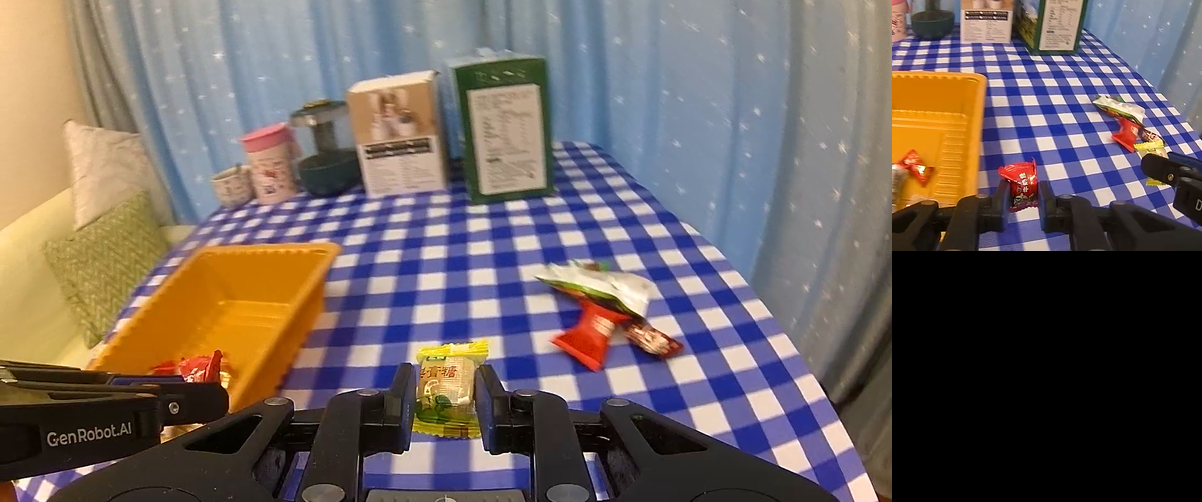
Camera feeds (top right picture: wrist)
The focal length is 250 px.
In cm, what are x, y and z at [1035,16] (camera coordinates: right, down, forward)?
(-2.5, -25.8, 54.5)

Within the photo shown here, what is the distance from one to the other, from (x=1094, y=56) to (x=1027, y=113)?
1.076ft

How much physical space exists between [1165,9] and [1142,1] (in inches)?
5.09

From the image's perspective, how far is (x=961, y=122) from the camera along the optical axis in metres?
0.39

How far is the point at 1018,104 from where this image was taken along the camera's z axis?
45.0 centimetres

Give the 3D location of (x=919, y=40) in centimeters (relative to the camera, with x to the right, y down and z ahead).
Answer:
(-34.7, -23.9, 58.9)

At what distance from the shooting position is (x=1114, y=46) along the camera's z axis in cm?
98.5

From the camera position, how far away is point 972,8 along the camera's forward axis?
553 millimetres

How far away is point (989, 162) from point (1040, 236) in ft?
0.42

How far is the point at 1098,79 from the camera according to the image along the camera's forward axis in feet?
1.86

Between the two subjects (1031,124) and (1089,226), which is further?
(1031,124)

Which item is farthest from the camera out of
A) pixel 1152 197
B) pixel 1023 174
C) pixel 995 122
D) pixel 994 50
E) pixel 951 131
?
pixel 994 50

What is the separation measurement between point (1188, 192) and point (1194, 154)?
1.212 ft

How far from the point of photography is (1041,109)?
451 mm

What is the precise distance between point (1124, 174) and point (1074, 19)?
1.303 ft

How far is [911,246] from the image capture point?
58mm

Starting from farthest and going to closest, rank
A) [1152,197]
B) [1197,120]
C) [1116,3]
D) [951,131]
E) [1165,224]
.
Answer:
1. [1197,120]
2. [1116,3]
3. [951,131]
4. [1152,197]
5. [1165,224]

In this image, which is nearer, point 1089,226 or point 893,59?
point 1089,226

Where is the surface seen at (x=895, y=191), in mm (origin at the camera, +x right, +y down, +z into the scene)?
(-180, 80, 249)

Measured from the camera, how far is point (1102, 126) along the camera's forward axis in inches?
17.69

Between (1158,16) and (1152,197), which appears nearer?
(1152,197)

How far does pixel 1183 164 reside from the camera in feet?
0.54

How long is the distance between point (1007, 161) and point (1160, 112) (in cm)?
36.9
